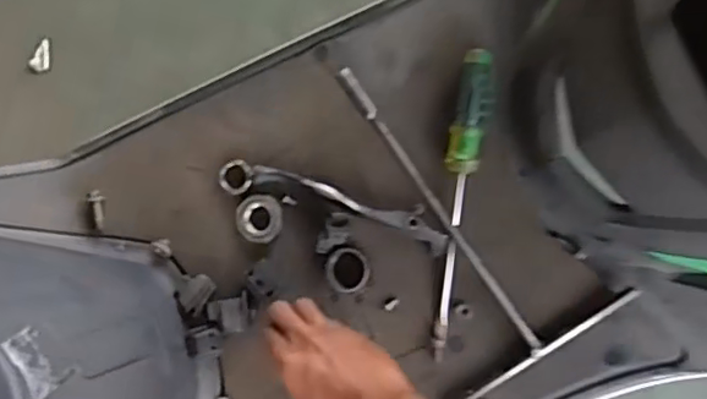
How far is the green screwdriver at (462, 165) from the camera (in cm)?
63.9
